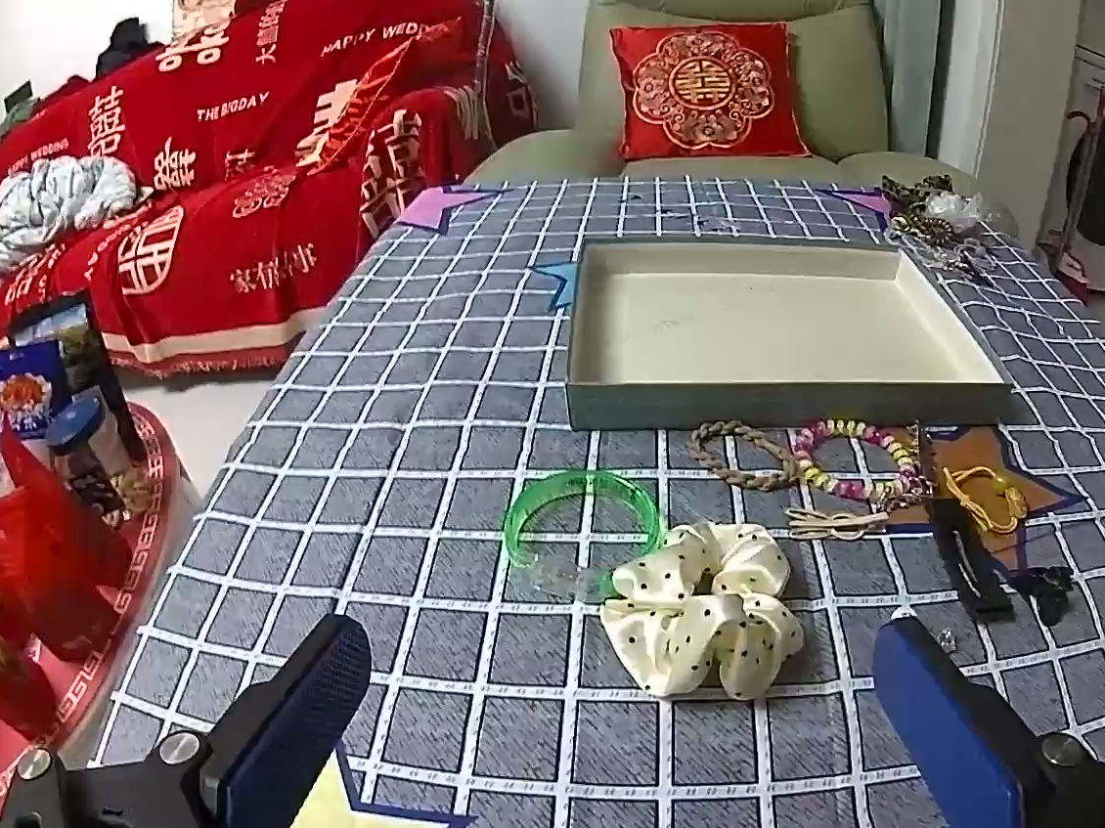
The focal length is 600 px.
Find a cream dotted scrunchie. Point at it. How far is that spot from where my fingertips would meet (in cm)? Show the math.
Where the fingertips would meet: at (618, 604), depth ≈ 13.1 cm
Cream dotted scrunchie: at (701, 605), depth ≈ 21.1 cm
Ahead = object depth - fingertip depth = 21.1 - 13.1 = 8.0 cm
Right of the fingertips ≈ 3.0 cm
Down from the fingertips ≈ 2.2 cm
Total distance = √(ahead² + right² + down²) = √(8.0² + 3.0² + 2.2²) = 8.8 cm
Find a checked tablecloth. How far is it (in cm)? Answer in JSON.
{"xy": [515, 757], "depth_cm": 21.4}
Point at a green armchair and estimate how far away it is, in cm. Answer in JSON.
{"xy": [834, 80], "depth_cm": 118.7}
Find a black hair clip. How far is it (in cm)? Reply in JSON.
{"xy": [970, 561], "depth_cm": 26.9}
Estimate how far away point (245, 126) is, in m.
1.393
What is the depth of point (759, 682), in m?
0.217
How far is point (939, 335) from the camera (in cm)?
42.6
